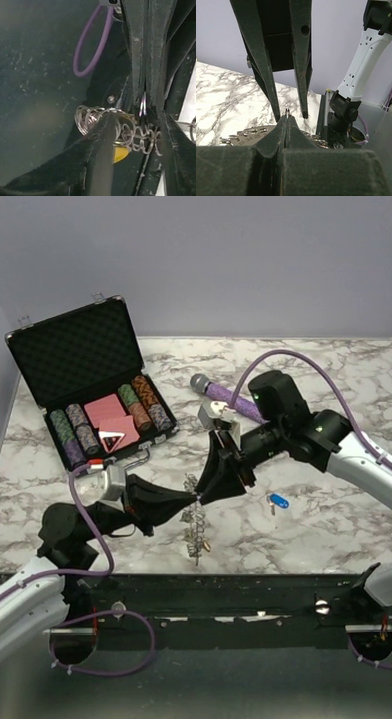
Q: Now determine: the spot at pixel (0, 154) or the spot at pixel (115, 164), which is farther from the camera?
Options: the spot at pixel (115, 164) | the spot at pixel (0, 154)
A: the spot at pixel (0, 154)
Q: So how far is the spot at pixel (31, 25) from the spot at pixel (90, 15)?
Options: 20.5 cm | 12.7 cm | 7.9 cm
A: 12.7 cm
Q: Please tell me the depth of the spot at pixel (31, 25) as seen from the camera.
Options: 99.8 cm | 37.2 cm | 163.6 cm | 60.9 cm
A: 60.9 cm
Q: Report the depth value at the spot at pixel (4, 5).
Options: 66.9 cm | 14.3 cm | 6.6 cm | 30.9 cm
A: 66.9 cm
